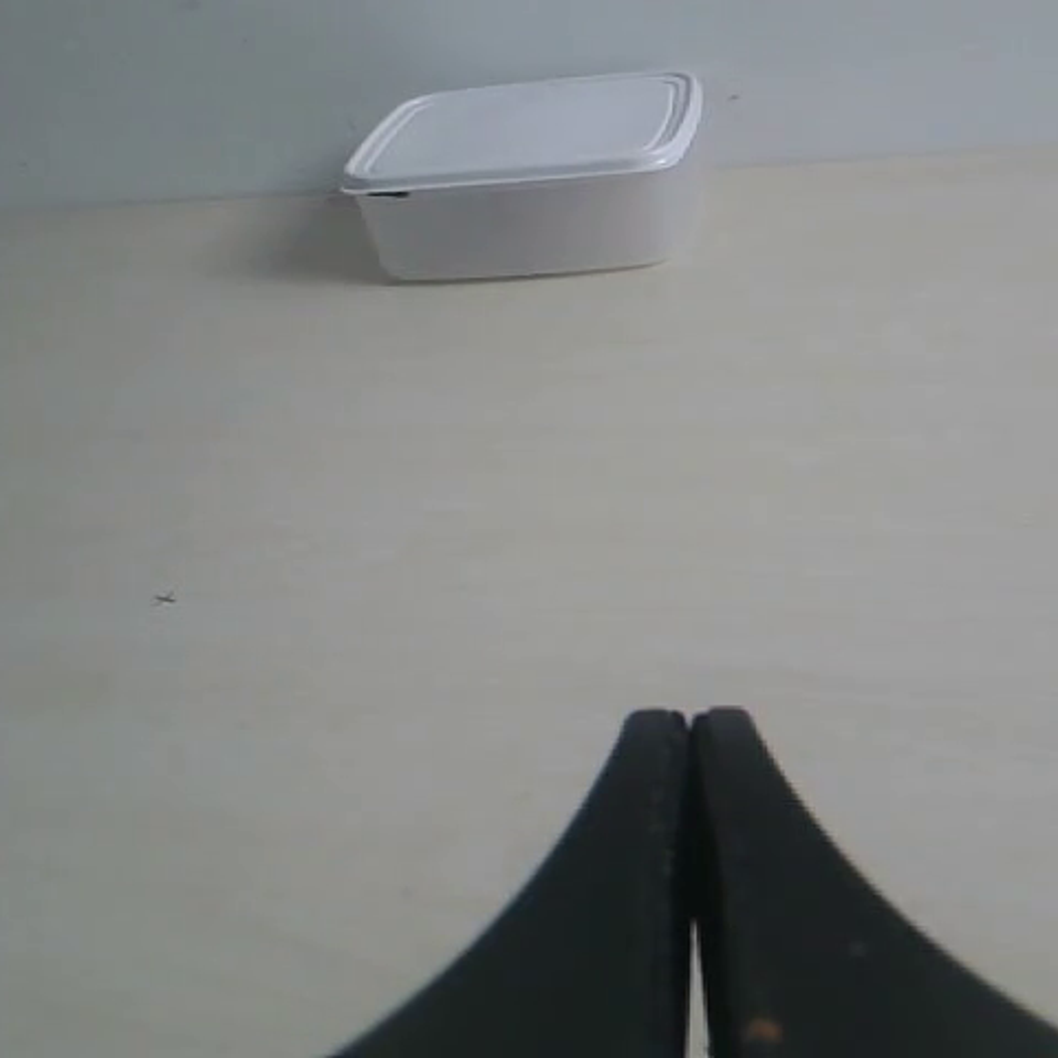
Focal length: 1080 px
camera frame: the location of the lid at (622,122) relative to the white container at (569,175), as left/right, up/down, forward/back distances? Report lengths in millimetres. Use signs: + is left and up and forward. (-25, 38, 36)
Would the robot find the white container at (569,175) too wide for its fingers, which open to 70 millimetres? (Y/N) Y
